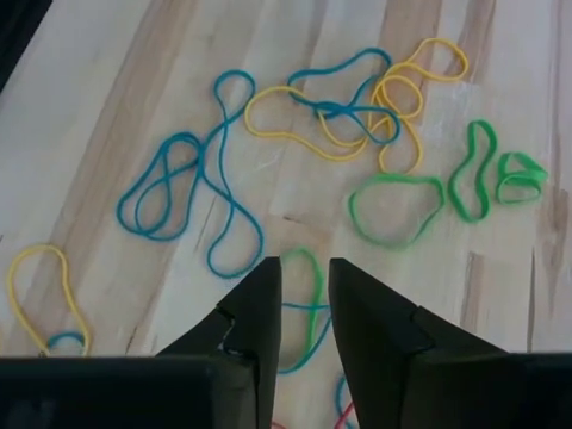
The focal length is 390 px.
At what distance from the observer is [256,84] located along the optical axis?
0.875ft

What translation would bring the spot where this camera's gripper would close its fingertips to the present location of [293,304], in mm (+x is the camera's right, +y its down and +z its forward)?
(-4, 35, 119)

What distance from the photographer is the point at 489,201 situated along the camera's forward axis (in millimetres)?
263

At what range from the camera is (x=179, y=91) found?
0.847 ft

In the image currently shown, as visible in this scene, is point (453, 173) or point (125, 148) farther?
point (453, 173)

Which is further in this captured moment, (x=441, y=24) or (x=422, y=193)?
(x=441, y=24)

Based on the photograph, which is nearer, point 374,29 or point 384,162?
point 384,162

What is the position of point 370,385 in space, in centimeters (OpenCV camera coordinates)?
(1.7, 3.5, 7.9)

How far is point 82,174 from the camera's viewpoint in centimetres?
23.4

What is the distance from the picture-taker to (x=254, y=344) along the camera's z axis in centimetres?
6.0

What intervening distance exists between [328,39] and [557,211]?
0.657 feet

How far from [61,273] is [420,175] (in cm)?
23.0

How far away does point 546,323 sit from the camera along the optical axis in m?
0.24

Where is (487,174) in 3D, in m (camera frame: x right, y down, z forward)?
(0.139, -0.027, 0.269)

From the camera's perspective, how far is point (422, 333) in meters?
0.07

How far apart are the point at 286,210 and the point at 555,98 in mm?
227

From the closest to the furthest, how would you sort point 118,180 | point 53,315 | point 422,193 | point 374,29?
point 53,315, point 118,180, point 422,193, point 374,29

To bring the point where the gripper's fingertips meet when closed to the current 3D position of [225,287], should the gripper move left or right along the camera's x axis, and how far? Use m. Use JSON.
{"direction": "left", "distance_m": 0.043}

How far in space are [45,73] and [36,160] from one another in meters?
0.06

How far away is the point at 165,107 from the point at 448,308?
8.68 inches

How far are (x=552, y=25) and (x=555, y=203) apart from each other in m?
0.15

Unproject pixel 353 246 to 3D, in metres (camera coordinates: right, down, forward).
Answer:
(0.042, 0.020, 0.243)

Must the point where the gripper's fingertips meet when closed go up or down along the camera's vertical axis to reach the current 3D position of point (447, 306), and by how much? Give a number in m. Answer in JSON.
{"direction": "down", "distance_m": 0.039}

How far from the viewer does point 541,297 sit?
24.9cm

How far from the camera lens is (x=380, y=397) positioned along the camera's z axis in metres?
0.07

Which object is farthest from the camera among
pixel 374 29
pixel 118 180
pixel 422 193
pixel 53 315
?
pixel 374 29

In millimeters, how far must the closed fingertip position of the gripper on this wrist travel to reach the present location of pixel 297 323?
125
